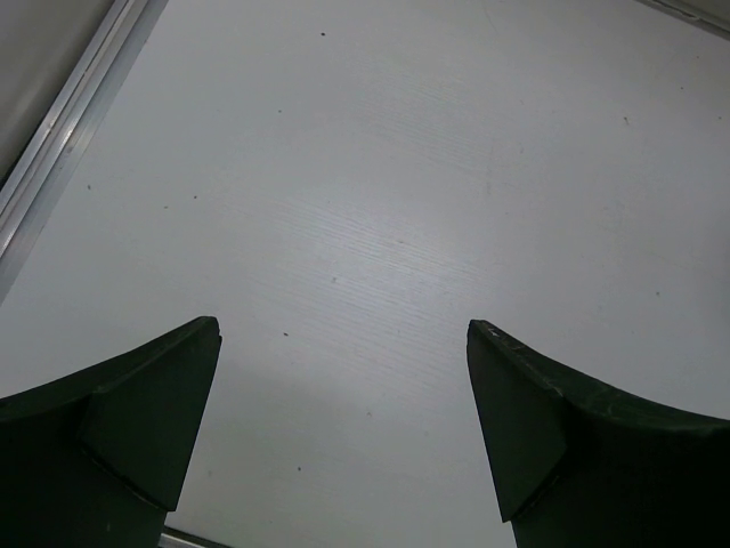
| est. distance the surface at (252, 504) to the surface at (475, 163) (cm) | 38.1 |
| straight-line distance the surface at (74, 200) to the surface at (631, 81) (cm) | 60.4 |
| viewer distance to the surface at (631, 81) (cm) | 51.4 |
